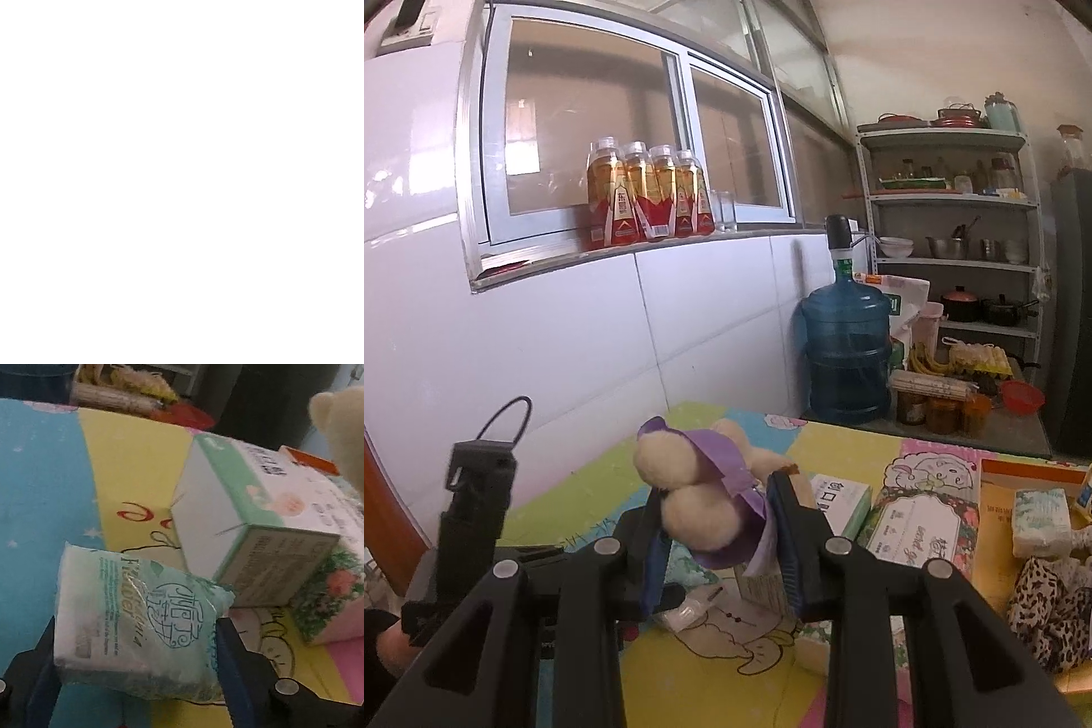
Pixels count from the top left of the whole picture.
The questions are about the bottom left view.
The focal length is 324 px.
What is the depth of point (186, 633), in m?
0.11
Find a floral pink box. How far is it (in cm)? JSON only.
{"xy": [349, 597], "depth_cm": 14.8}
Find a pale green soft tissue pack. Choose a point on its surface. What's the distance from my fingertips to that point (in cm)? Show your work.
Where the fingertips would meet: pixel (144, 625), depth ≈ 13.1 cm
Pale green soft tissue pack: pixel (138, 620), depth ≈ 10.5 cm
Forward = object depth - fingertip depth = 10.5 - 13.1 = -2.6 cm
Right of the fingertips ≈ -0.2 cm
Down from the fingertips ≈ -0.8 cm
Distance = sqrt(forward^2 + right^2 + down^2) = sqrt((-2.6)^2 + (-0.2)^2 + (-0.8)^2) = 2.7 cm
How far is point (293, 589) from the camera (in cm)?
18.1
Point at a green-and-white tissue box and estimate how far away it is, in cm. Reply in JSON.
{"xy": [249, 523], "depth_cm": 13.8}
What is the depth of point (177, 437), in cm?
34.8
